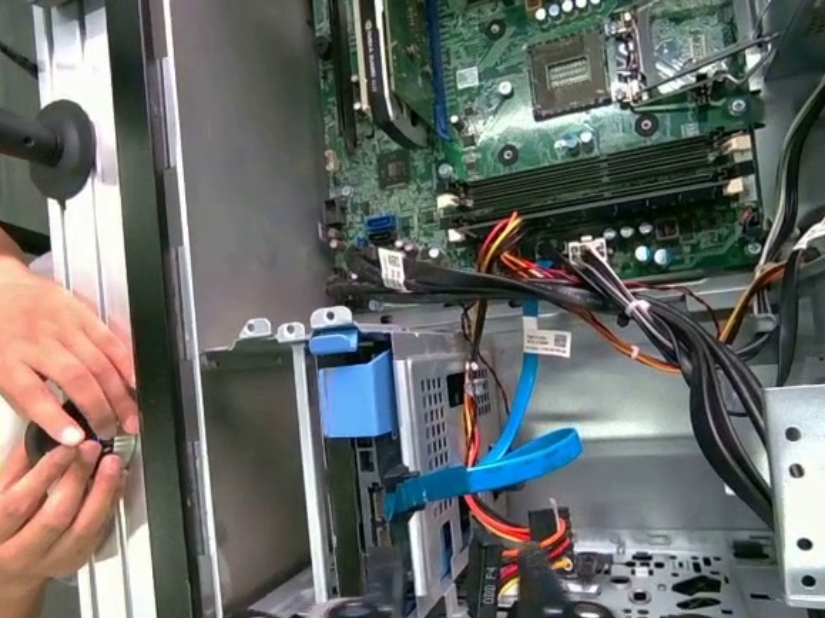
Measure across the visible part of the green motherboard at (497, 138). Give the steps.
Actual size ≈ 24.4 cm
Edges: (327, 138), (751, 138)
Apparent size = 751 - 327 = 424 px
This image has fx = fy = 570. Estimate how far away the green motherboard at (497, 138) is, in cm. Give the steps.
Distance from the camera = focal length * actual size / apparent size = 570 * 24.4 / 424 = 32.8 cm
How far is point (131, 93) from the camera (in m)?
0.219
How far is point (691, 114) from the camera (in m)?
0.289
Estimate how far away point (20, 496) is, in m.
0.398
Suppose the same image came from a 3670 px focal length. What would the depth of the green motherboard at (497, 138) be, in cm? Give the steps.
Distance from the camera = focal length * actual size / apparent size = 3670 * 24.4 / 424 = 211.2 cm
